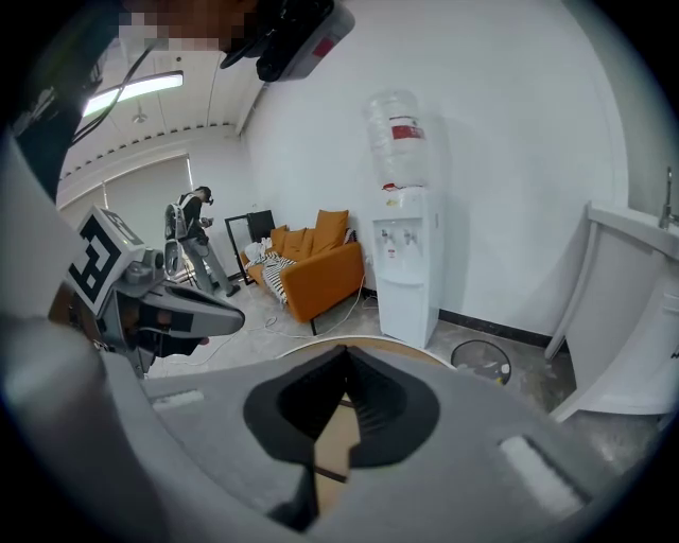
Looking through the camera, pixel (357,194) is about 1.14 metres away.
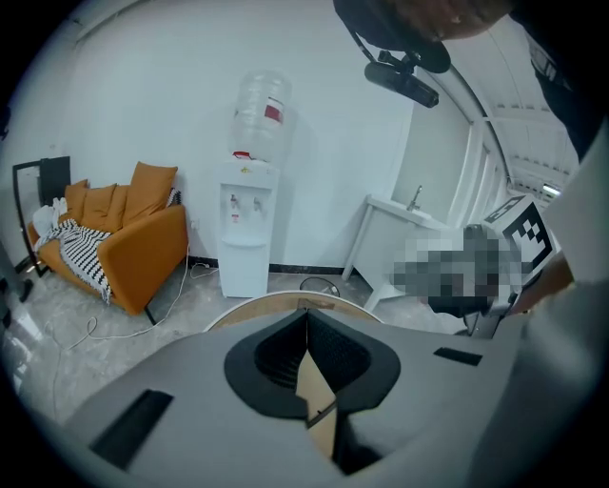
Looking through the camera, pixel (301,228) is about 1.11 metres away.
